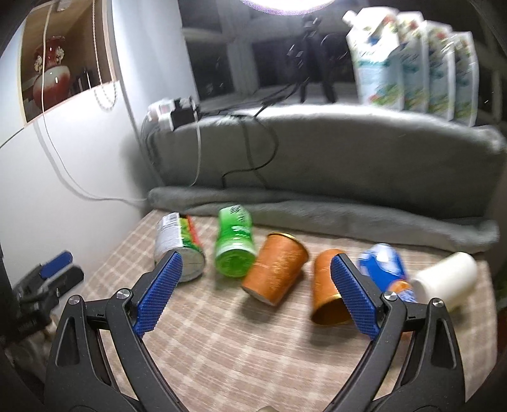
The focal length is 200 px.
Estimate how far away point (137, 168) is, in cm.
49.9
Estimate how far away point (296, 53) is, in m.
0.274
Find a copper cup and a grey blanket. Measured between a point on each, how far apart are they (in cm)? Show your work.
Copper cup: pixel (282, 256), depth ≈ 23.1 cm
Grey blanket: pixel (293, 210), depth ≈ 33.0 cm
Difference in the image plane ≈ 6.0 cm
Depth difference = 33.0 − 23.1 = 9.9 cm
Distance = √(difference in the image plane² + depth difference²) = √(6.0² + 9.9²) = 11.6 cm
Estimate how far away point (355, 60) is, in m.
0.289
